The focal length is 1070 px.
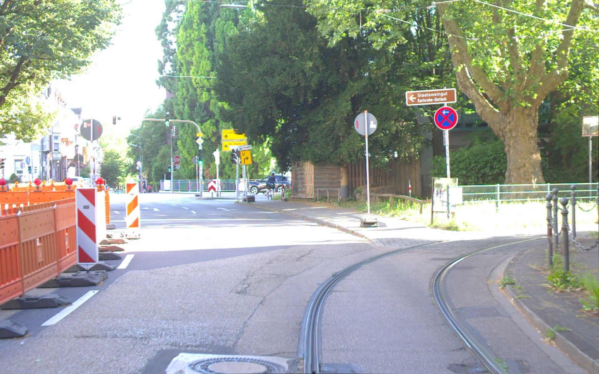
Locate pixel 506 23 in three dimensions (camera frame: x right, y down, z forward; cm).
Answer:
(760, -577, 3881)

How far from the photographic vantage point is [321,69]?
4366 centimetres

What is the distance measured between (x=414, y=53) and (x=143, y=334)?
122ft

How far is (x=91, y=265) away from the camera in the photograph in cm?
1458

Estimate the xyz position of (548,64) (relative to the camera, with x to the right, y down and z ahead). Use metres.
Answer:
(9.13, -4.29, 38.82)

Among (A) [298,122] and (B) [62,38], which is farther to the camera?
(A) [298,122]

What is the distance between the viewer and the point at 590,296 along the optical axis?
476 inches

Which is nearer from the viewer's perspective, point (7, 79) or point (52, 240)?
point (52, 240)

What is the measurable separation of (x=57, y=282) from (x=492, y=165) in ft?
96.0

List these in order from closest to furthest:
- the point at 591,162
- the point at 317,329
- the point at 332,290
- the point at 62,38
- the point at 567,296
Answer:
the point at 317,329 → the point at 567,296 → the point at 332,290 → the point at 591,162 → the point at 62,38

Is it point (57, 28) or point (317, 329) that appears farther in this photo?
point (57, 28)

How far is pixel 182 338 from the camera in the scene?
9.91 m

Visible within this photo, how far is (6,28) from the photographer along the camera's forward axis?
4253 centimetres

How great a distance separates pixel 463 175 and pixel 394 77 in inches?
258

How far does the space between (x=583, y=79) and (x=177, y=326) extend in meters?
37.0

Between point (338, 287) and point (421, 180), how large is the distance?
104ft

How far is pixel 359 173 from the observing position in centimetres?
4767

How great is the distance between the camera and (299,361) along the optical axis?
8.93 meters

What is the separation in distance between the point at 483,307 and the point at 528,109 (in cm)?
2679

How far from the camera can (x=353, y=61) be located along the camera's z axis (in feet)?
149

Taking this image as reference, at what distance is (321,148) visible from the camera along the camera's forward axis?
150 feet

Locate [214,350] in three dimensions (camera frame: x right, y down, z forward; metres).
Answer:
(-0.72, 1.44, 9.26)

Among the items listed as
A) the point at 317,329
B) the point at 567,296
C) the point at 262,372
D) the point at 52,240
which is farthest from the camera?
the point at 52,240
